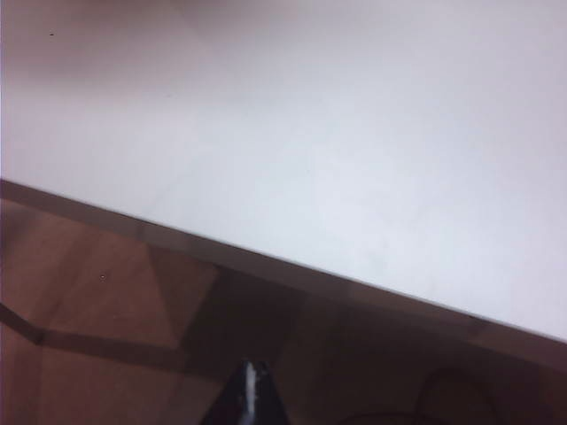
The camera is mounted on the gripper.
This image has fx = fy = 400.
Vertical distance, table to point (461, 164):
0.000 meters
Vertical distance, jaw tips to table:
0.062 meters
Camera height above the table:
0.159 meters
